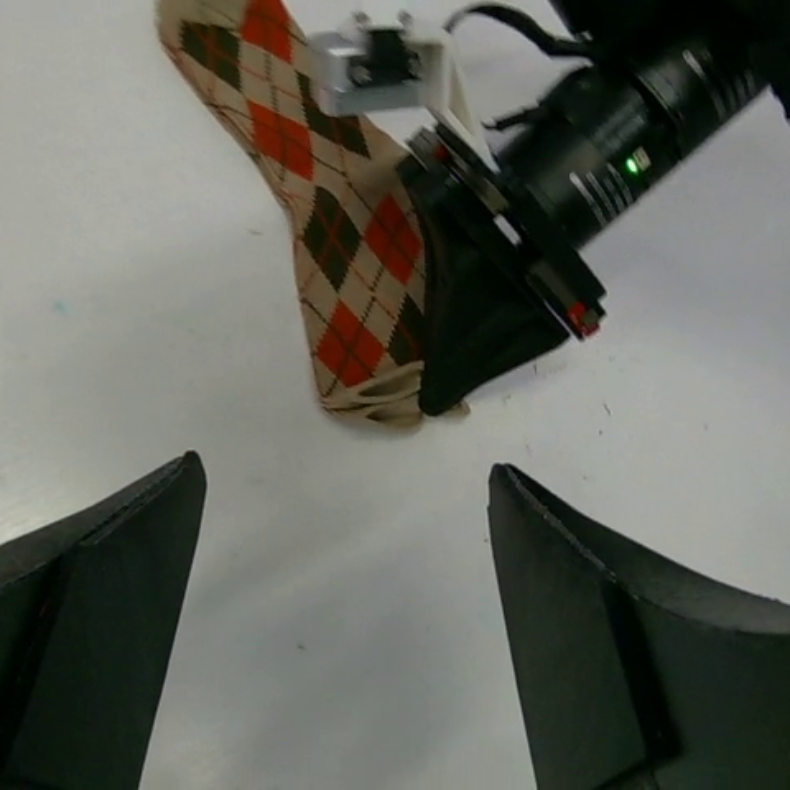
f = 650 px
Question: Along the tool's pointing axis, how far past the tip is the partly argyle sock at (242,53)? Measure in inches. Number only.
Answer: 11.5

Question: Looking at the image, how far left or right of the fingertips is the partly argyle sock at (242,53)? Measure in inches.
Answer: 2.7 left

